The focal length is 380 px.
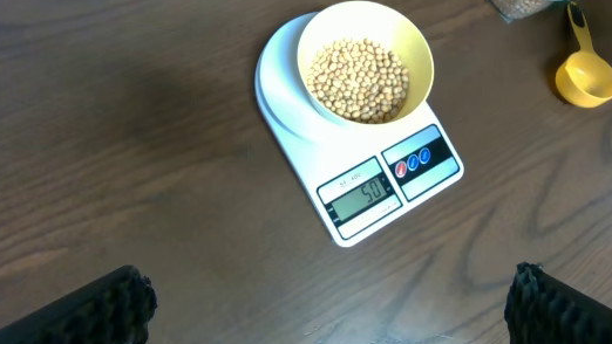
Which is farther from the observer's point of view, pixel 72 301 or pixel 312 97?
pixel 312 97

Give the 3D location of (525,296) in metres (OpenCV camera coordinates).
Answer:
(0.055, 0.031, 0.092)

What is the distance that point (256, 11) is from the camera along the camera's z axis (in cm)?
41.7

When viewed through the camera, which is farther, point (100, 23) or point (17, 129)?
point (100, 23)

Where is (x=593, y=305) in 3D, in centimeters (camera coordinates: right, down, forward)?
(5.6, 2.6, 7.1)

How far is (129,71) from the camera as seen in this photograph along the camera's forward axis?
388mm

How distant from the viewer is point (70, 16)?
0.40 m

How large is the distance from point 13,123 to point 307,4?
1.027ft

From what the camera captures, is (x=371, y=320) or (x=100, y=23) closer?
(x=371, y=320)

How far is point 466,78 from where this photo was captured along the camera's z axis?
41.9 cm

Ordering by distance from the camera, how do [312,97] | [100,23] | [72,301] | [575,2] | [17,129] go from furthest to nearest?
[575,2]
[100,23]
[17,129]
[312,97]
[72,301]

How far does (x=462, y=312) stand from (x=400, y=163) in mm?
155

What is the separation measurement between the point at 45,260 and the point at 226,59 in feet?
0.81

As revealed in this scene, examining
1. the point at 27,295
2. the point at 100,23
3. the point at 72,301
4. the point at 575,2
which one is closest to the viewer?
the point at 72,301

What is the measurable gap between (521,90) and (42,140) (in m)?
0.50

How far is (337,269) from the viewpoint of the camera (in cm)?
35.8

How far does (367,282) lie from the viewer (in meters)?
0.36

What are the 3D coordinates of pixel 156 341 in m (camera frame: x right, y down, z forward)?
(-0.125, 0.142, 0.333)

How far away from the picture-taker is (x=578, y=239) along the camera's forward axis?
15.17 inches

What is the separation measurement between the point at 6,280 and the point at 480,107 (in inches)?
18.82

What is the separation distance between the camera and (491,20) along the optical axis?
0.44 m

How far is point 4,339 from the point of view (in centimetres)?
6.4

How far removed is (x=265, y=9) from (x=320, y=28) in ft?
0.36
